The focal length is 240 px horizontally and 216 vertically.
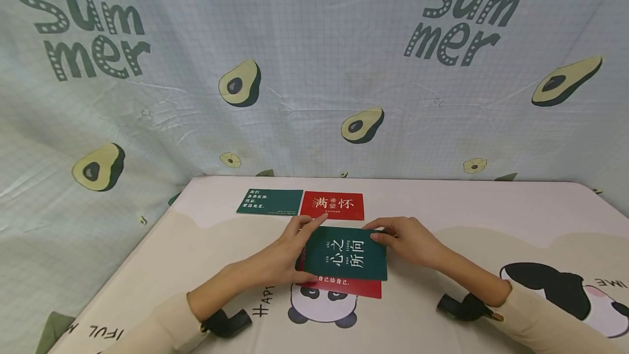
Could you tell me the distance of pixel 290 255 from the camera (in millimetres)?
351

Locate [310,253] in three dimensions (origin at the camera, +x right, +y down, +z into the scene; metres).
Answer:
(-0.012, 0.150, 0.417)

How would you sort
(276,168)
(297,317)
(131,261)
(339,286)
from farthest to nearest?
(276,168) > (131,261) > (339,286) > (297,317)

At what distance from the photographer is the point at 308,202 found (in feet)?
1.814

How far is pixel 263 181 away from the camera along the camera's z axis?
0.621 metres

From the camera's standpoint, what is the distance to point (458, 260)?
0.320m

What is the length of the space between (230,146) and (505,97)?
0.601 metres

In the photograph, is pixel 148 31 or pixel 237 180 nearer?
pixel 148 31

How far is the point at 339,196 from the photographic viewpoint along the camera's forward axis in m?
0.566

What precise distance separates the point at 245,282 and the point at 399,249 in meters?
0.231

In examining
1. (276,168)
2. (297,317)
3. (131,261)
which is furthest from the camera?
(276,168)

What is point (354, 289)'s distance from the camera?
388 mm

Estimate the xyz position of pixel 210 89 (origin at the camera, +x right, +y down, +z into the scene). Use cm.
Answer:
(-21.3, -19.4, 46.9)

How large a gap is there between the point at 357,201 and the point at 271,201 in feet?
0.669

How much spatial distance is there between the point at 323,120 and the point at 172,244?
1.376 ft

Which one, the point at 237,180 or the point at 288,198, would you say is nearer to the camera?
the point at 288,198

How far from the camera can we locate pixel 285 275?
34.1 cm

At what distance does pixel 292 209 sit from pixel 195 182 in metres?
0.287

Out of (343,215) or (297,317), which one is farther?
(343,215)

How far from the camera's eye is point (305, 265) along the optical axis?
41.3 centimetres

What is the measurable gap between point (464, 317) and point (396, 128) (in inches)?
15.35

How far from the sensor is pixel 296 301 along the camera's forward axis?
37.6 cm

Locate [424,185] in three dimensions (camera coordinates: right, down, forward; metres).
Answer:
(0.281, 0.023, 0.616)
